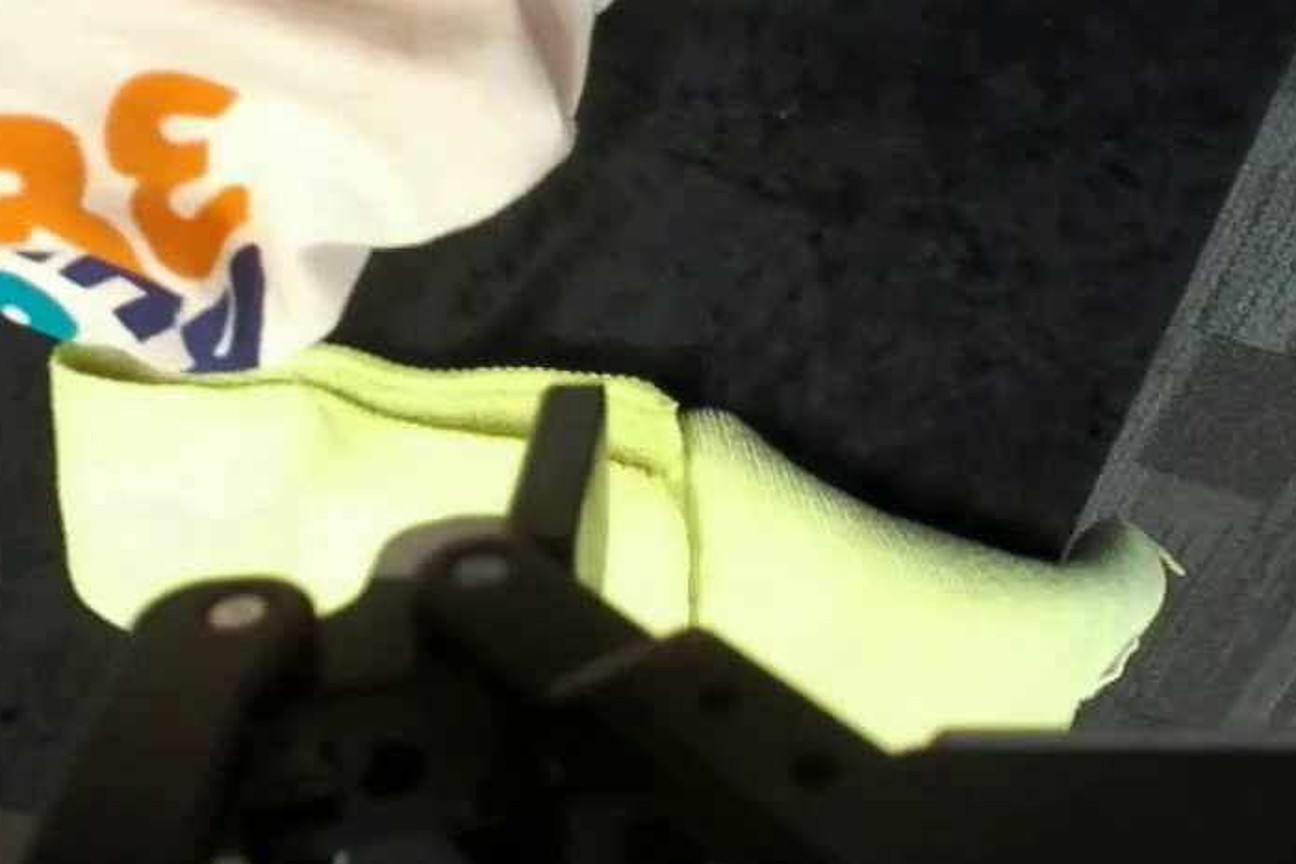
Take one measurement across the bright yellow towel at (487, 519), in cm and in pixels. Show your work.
Real span ≈ 27.0 cm
Edge pixels: (59, 451), (1146, 624)
Span in the image = √((1146 - 59)² + (624 - 451)²) = 1101 px
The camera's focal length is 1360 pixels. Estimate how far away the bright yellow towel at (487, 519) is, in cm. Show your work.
Distance = focal length × real span / span in the image = 1360 × 27.0 / 1101 = 33.4 cm
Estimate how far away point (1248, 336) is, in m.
1.363
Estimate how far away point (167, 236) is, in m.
0.226
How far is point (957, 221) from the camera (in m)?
0.302
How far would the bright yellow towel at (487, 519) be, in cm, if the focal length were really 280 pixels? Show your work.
Distance = focal length × real span / span in the image = 280 × 27.0 / 1101 = 6.9 cm
